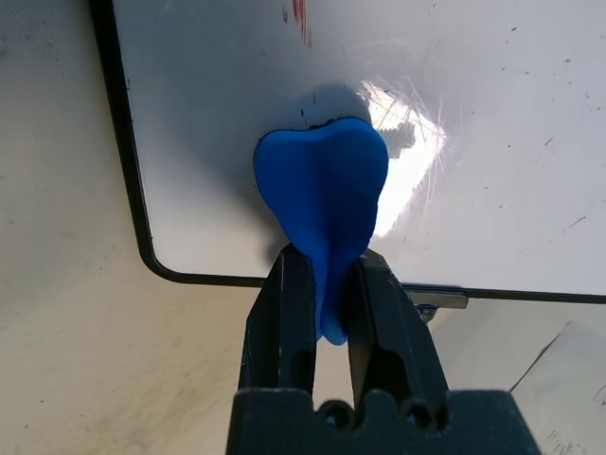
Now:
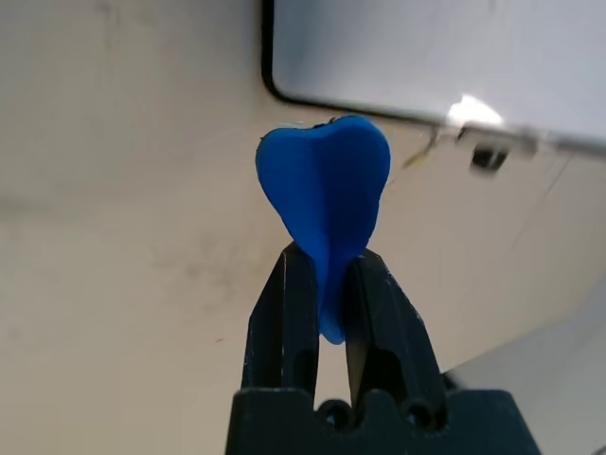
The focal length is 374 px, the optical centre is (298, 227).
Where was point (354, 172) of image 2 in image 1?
moved
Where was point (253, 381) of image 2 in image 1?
on the gripper
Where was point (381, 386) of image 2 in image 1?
on the gripper
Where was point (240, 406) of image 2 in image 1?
on the gripper
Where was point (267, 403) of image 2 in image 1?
on the gripper
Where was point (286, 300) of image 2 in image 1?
on the gripper
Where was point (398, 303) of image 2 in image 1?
on the gripper
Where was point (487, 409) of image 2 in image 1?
on the gripper
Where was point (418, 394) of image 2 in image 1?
on the gripper
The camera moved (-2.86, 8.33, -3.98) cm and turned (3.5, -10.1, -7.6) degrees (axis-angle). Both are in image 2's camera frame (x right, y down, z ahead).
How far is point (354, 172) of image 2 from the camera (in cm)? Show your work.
Same point in image 1: it moved, so can't triangulate
Estimated depth: about 9.8 cm
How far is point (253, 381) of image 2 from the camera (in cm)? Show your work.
Same point in image 1: it moves with the camera, so can't triangulate
Estimated depth: about 7.5 cm
